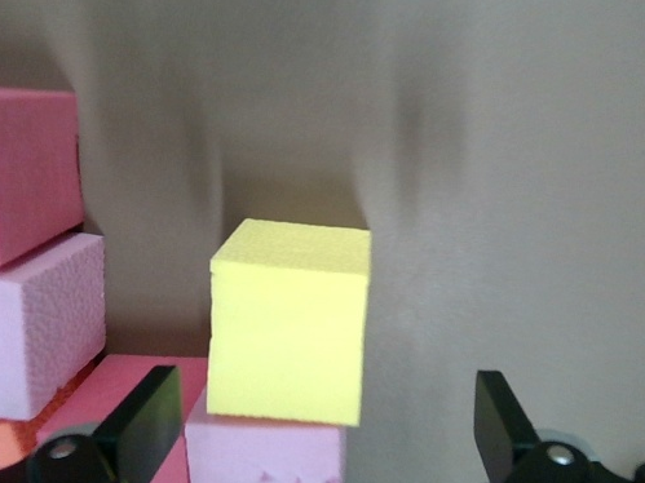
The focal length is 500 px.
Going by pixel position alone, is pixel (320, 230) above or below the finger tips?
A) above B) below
A)
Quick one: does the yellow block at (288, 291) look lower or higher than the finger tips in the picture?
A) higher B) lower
A)
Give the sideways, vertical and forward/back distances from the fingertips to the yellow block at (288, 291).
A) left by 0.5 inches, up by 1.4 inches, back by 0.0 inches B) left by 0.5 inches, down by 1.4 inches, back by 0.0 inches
A)
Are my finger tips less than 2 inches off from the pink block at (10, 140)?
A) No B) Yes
A)
